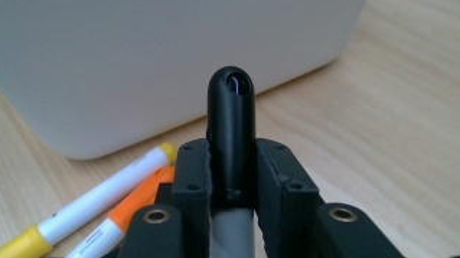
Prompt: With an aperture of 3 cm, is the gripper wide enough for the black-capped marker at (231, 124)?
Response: yes

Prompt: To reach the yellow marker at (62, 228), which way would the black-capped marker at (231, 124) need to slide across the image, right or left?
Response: left

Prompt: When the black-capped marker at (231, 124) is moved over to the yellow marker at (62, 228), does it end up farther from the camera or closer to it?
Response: farther

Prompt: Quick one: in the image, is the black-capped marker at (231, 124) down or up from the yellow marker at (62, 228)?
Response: up

